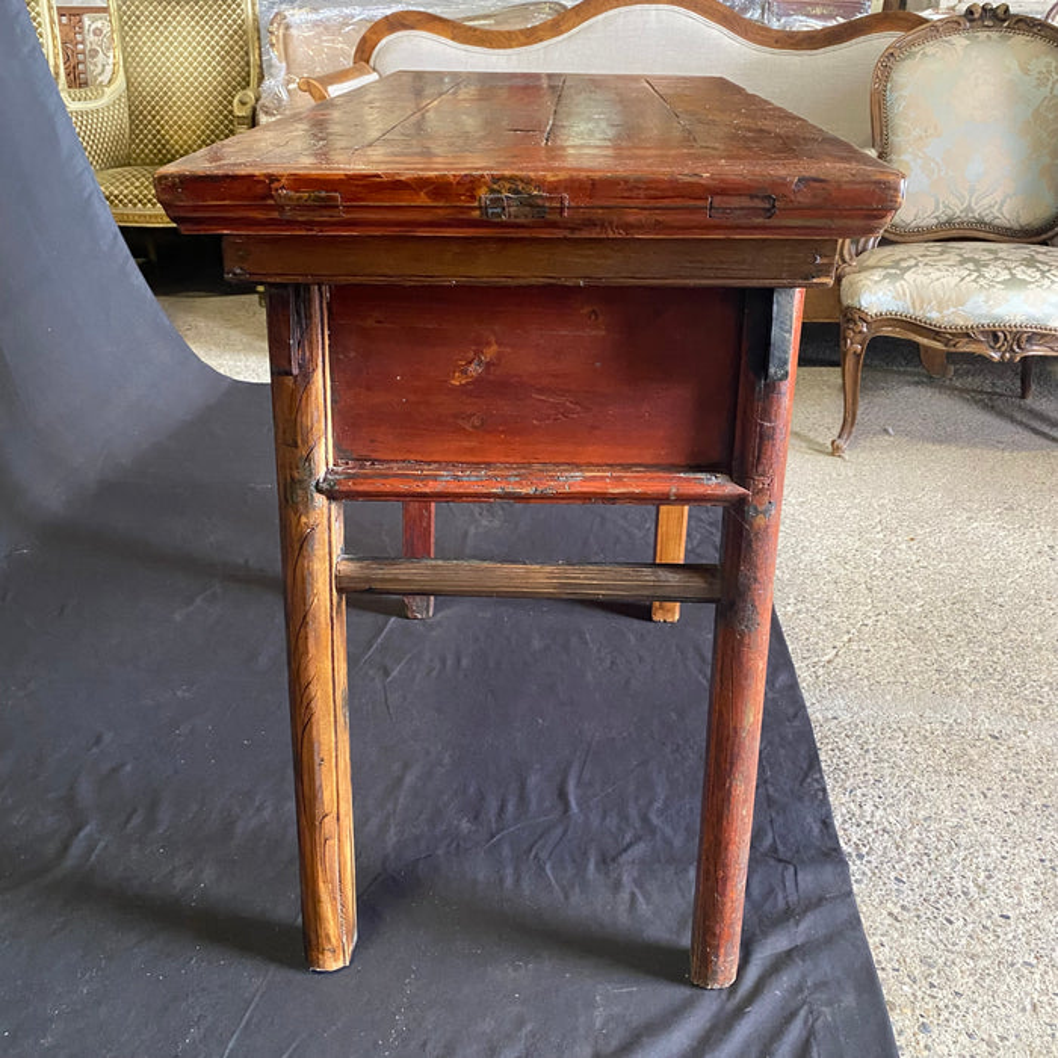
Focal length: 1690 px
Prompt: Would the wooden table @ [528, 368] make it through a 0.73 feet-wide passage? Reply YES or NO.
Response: NO

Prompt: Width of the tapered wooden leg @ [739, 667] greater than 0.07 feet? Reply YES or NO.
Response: YES

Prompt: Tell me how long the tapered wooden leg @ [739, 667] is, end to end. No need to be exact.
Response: 2 feet

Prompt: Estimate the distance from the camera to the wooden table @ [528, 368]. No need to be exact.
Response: 5 feet

